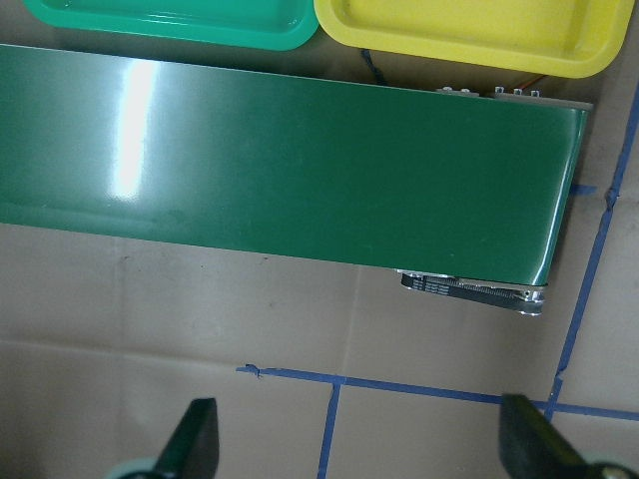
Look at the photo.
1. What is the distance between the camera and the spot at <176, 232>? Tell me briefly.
I'd say 39.7 cm.
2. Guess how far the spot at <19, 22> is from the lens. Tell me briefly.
42.3 cm or so.
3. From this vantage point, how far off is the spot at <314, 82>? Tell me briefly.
36.2 cm from the camera.
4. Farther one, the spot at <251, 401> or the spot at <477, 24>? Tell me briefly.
I'd go with the spot at <251, 401>.
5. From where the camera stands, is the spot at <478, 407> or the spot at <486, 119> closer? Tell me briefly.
It looks like the spot at <486, 119> is nearer.
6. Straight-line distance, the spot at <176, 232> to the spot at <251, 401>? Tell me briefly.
Approximately 23.3 cm.
